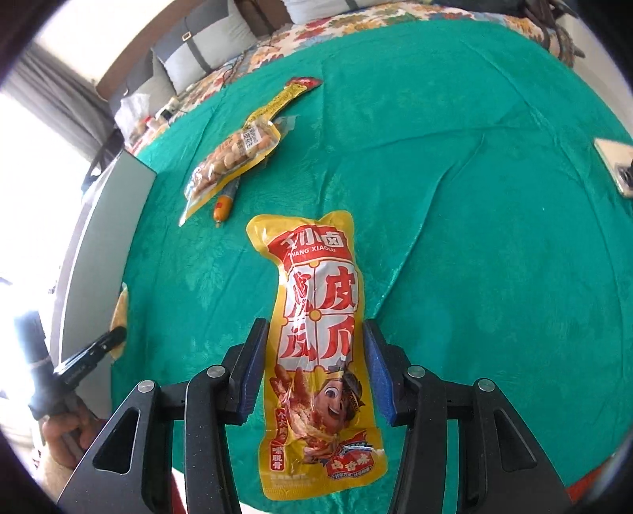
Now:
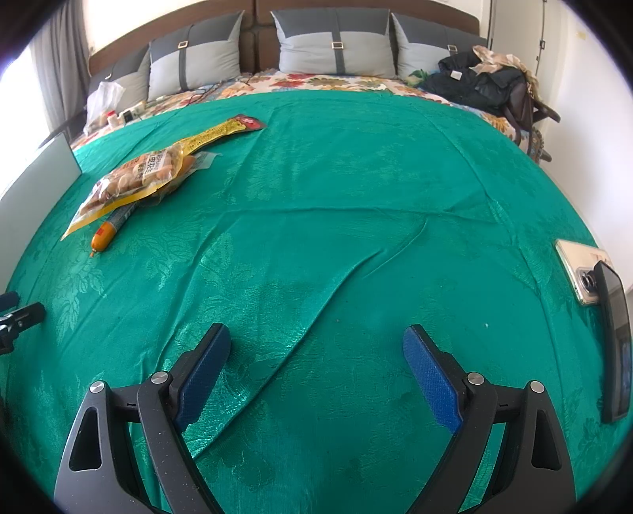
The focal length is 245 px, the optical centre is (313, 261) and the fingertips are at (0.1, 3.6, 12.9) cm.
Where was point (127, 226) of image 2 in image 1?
[240, 194]
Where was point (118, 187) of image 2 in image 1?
[226, 165]
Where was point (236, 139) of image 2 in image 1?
[303, 100]
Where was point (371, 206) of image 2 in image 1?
[439, 129]
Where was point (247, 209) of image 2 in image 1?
[346, 152]
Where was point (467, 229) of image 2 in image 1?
[516, 136]
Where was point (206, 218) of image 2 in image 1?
[315, 166]
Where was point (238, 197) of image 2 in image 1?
[334, 145]
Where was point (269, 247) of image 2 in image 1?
[375, 175]
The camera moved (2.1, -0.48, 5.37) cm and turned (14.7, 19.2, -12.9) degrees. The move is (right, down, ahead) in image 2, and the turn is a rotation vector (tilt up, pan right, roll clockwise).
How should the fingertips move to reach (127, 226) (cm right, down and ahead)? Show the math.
Same point in image 1: (240, 194)
Lens distortion: too large to triangulate
Estimated depth ≈ 17.0 cm
Right of the camera ≈ -16.6 cm
Down from the camera ≈ -3.1 cm
From the fingertips = (right, down, depth) − fingertips = (-16.6, -3.1, 17.0) − (0.1, 3.6, 12.9) = (-16.7, -6.7, 4.1) cm
Would the fingertips close on that exact spot? no
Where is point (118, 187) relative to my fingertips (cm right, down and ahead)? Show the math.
Same point in image 1: (226, 165)
Lens distortion: too large to triangulate
Estimated depth ≈ 14.4 cm
Right of the camera ≈ -15.7 cm
Down from the camera ≈ -6.0 cm
From the fingertips = (right, down, depth) − fingertips = (-15.7, -6.0, 14.4) − (0.1, 3.6, 12.9) = (-15.8, -9.6, 1.5) cm
Would the fingertips close on that exact spot? no
